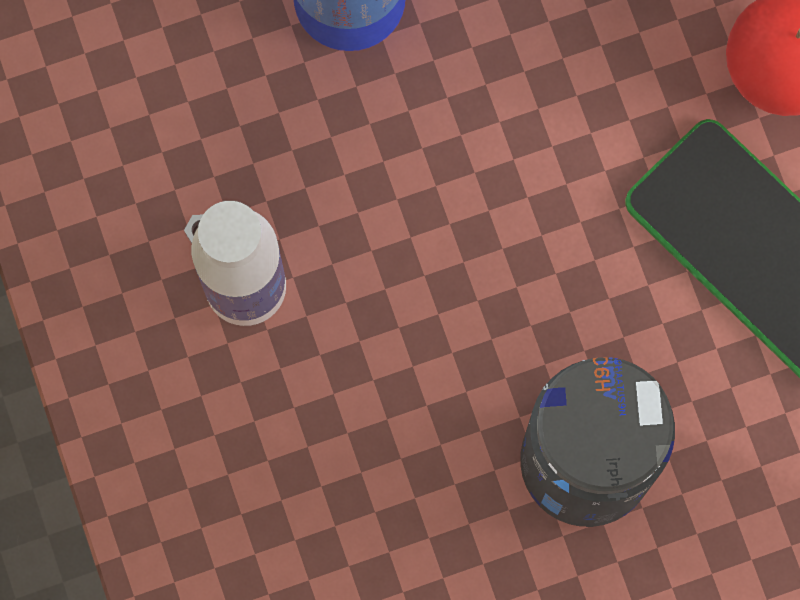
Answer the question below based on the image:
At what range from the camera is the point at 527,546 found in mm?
1337

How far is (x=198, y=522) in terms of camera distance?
134.0cm

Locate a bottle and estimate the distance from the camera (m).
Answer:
(239,263), 1.240 m

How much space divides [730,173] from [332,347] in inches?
8.97

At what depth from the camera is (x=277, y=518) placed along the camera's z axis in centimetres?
134.0

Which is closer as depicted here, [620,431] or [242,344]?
[620,431]

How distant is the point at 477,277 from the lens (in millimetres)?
1364

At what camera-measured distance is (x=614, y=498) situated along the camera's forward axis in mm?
1226

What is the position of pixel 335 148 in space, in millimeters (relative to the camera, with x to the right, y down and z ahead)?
(-34, -80, 1378)

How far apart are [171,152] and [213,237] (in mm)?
153

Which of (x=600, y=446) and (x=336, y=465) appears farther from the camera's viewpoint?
(x=336, y=465)

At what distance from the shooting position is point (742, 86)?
1348 mm

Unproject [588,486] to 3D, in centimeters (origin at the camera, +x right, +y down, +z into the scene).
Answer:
(8.7, 8.7, 120.9)

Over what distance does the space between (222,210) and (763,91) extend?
11.64 inches

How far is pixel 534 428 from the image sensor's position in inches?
48.49

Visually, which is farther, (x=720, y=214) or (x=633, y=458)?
(x=720, y=214)

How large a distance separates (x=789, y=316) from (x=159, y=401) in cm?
33.0

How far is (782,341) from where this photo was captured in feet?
4.427
